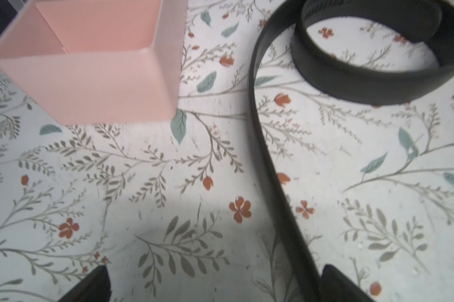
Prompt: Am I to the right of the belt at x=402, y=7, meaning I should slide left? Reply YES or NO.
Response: NO

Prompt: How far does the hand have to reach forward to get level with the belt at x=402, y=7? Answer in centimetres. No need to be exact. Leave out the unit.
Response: 20

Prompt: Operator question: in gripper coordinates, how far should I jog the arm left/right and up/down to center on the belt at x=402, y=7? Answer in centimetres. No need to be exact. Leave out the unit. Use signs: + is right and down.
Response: [19, -11]

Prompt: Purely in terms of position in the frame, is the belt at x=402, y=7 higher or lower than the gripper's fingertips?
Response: higher

